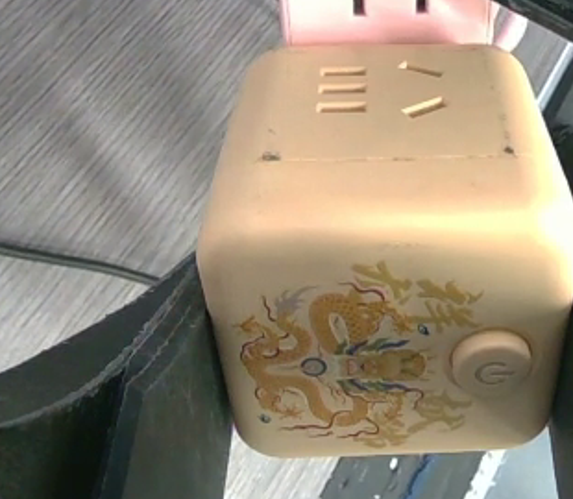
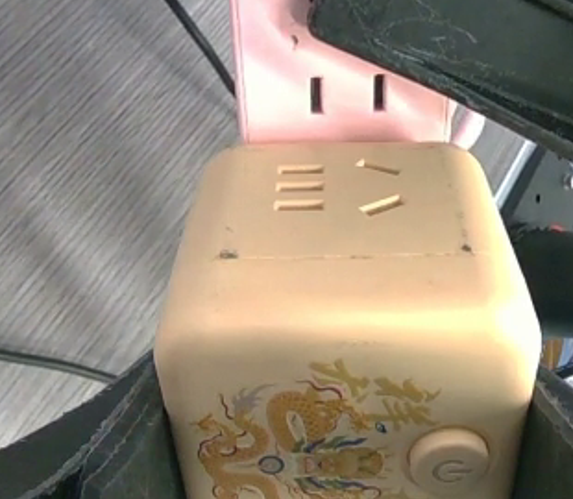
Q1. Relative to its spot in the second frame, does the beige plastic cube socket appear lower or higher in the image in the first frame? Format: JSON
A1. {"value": "higher"}

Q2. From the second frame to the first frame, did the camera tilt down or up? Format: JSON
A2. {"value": "down"}

